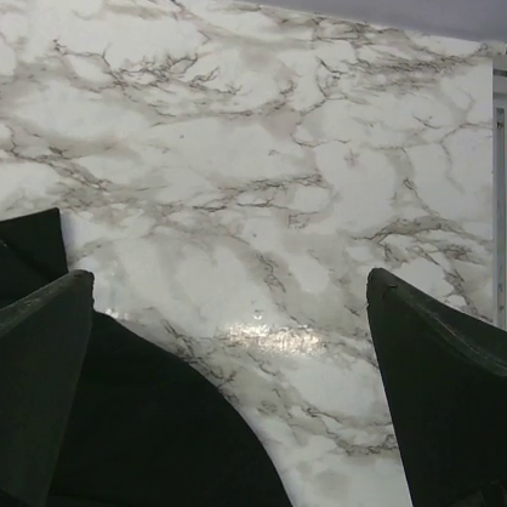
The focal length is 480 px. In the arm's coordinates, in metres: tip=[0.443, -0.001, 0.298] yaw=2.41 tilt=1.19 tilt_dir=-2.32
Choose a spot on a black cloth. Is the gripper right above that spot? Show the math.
Black cloth: pixel (155, 439)
Spot straight below the gripper: (223, 341)
Error right in the image ≈ -0.054 m
Error up in the image ≈ -0.076 m
Image right, in the arm's axes = (cos(yaw), sin(yaw)) = (cos(2.41), sin(2.41)) = (-0.744, 0.668)
Image up, in the arm's axes = (-sin(yaw), cos(yaw)) = (-0.668, -0.744)
Move = error right × image right + error up × image up = -0.054 × (-0.744, 0.668) + (-0.076) × (-0.668, -0.744) = (0.091, 0.020) m
New position = tip + move = (0.443, -0.001) + (0.091, 0.020) = (0.534, 0.019) m
Length of the move = √(0.091² + 0.020²) = 0.093 m
Lined up (within 0.02 m)? 0.093 ≥ 0.02, so no
